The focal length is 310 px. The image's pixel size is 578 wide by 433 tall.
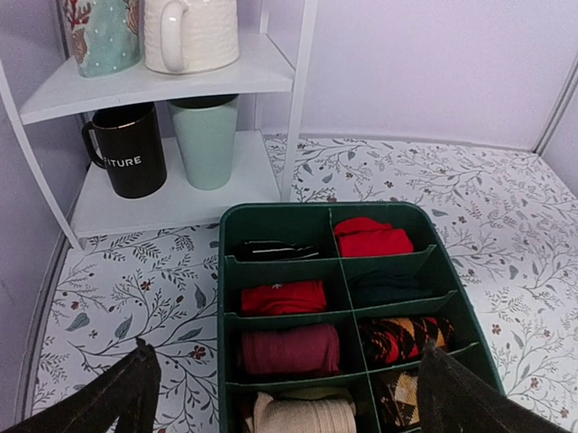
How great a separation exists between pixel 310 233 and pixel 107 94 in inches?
10.18

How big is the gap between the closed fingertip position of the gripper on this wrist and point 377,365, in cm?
17.8

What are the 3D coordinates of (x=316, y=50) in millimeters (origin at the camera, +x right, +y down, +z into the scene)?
(52, -279, 481)

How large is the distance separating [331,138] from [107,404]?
23.03 inches

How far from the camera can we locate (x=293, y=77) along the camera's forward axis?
0.276 metres

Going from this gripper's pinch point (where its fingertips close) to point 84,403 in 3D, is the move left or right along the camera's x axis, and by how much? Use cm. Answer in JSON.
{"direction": "left", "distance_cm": 5.0}

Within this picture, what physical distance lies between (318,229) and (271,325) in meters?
0.130

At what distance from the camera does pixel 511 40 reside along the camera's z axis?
18.98 inches

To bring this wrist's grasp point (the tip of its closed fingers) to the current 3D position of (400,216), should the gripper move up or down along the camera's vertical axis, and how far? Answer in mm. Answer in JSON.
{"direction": "up", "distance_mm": 47}

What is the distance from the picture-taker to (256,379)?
0.235 metres

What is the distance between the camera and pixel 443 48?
1.627 ft

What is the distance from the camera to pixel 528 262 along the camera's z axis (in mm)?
405

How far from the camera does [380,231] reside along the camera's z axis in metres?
0.338

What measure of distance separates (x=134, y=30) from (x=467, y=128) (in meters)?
0.717

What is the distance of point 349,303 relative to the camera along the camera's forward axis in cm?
27.5

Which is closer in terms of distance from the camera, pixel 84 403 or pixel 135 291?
pixel 84 403

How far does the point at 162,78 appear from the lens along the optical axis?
0.262m

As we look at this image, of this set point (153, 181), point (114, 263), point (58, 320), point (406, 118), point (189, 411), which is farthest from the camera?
point (406, 118)

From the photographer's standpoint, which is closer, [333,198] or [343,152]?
[333,198]

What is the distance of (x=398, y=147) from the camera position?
60.0 centimetres

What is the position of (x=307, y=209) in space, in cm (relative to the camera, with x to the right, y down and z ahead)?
(2.2, -0.3, 32.6)

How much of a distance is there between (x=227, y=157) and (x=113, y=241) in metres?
0.195

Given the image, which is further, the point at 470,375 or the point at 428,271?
the point at 428,271

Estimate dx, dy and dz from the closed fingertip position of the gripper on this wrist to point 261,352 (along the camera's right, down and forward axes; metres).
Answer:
(-0.021, 0.064, 0.143)

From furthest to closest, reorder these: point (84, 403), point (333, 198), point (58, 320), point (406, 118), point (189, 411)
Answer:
point (406, 118), point (333, 198), point (58, 320), point (189, 411), point (84, 403)

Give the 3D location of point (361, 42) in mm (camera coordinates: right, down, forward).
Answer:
(133, -300, 478)

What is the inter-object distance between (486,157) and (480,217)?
0.251m
